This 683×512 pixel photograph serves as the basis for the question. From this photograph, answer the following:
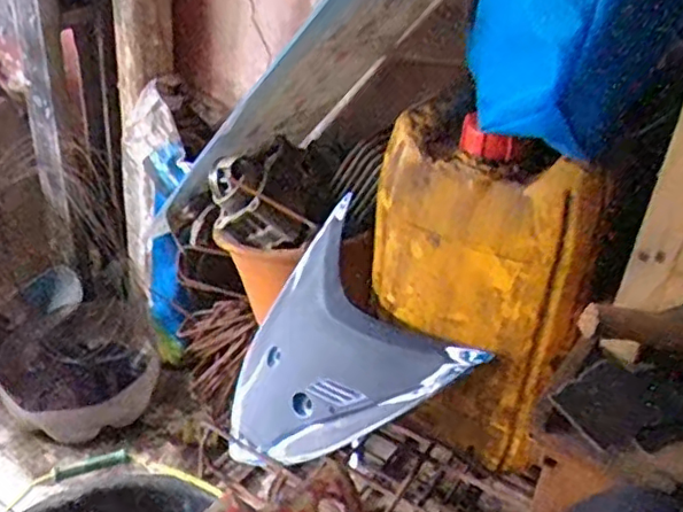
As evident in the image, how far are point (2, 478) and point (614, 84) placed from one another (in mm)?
977

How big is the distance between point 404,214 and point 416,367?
16.3cm

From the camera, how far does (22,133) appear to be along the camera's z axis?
1309 millimetres

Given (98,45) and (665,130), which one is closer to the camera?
(665,130)

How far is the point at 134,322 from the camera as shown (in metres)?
1.204

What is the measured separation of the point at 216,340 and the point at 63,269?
362 millimetres

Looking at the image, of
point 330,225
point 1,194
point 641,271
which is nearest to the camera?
point 641,271

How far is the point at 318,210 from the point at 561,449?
1.675 ft

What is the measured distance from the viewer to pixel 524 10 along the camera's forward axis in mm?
591

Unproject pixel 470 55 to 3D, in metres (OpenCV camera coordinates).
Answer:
(0.138, -0.216, 0.753)

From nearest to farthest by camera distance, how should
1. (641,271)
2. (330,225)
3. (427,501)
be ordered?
(641,271), (330,225), (427,501)

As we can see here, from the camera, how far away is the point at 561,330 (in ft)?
2.244

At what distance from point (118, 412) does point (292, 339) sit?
40.9 cm

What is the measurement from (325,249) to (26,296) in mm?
741

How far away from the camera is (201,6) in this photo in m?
1.071

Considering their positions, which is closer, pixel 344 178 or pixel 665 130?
pixel 665 130

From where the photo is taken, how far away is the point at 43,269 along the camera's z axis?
126.9 cm

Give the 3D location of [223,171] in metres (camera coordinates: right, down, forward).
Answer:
(-0.147, -0.105, 0.852)

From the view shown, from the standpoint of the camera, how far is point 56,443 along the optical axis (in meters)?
1.022

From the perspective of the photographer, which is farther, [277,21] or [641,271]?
[277,21]

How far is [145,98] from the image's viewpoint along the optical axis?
108.7cm

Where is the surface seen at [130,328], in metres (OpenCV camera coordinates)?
(-0.372, 0.129, 1.200)

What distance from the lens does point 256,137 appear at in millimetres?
899
